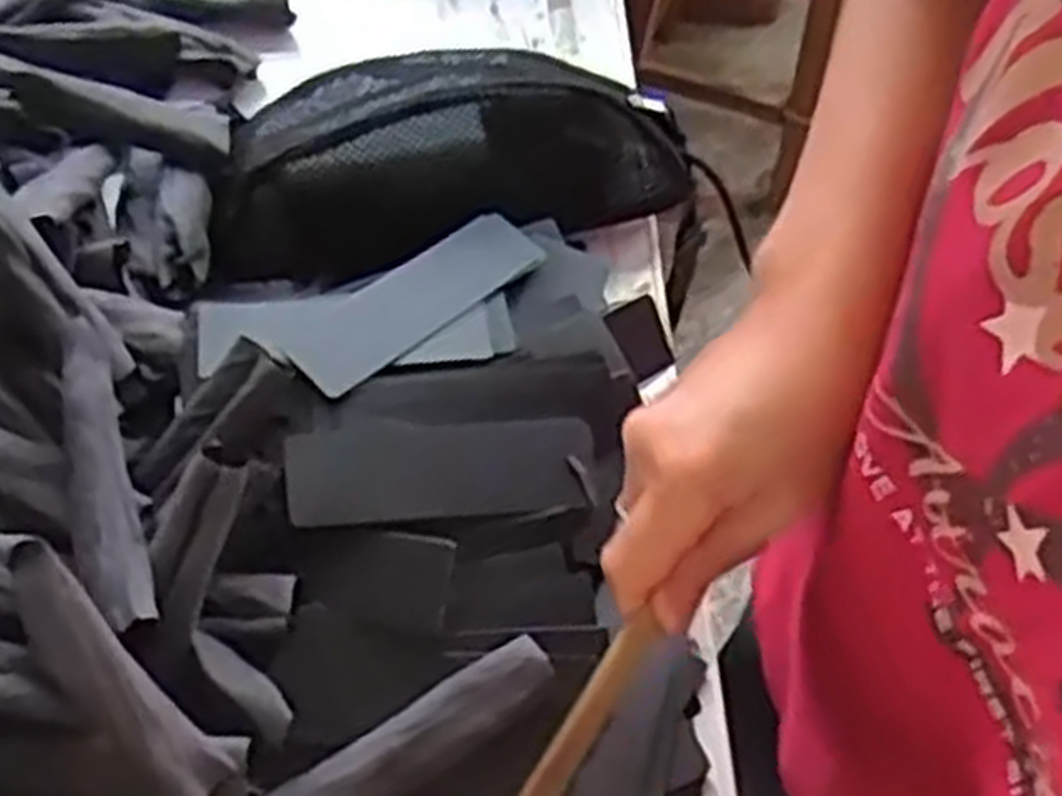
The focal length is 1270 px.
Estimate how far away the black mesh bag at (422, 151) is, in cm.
76.2
